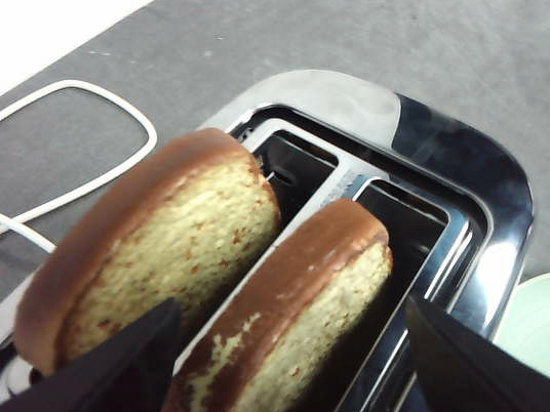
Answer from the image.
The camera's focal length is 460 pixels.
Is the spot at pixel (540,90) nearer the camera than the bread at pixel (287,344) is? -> No
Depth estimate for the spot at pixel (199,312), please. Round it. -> 19 cm
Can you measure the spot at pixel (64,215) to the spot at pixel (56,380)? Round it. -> 37 cm
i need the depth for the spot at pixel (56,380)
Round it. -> 8 cm
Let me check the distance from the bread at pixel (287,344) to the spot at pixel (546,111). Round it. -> 46 cm
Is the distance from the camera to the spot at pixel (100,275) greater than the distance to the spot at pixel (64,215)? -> No
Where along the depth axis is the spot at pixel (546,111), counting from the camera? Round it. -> 47 cm
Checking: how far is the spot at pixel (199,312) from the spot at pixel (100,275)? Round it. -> 6 cm
